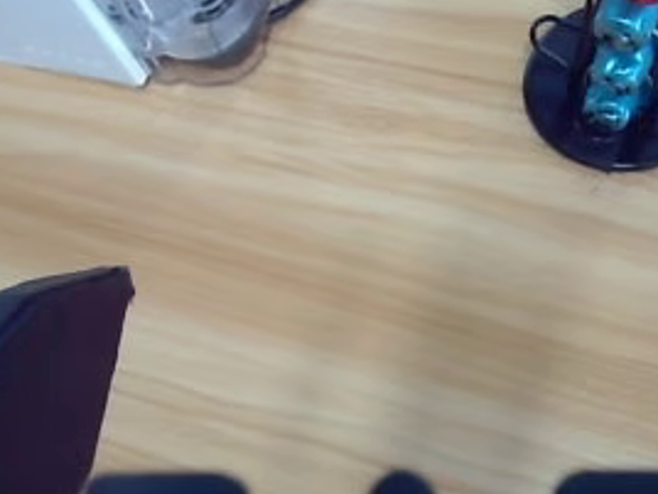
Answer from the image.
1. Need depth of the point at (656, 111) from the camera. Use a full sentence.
The photo places the point at (656, 111) at a depth of 37.6 centimeters.
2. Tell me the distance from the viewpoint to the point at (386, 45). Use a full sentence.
In camera coordinates, the point at (386, 45) has a depth of 45.6 centimeters.
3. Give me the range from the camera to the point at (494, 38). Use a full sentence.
The distance from the camera to the point at (494, 38) is 44.1 centimeters.
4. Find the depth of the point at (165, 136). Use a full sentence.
By my estimate, the point at (165, 136) is 46.2 centimeters from the camera.
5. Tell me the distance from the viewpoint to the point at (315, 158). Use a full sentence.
Relative to the camera, the point at (315, 158) sits at a depth of 43.4 centimeters.
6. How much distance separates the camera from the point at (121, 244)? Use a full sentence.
Relative to the camera, the point at (121, 244) sits at a depth of 43.8 centimeters.
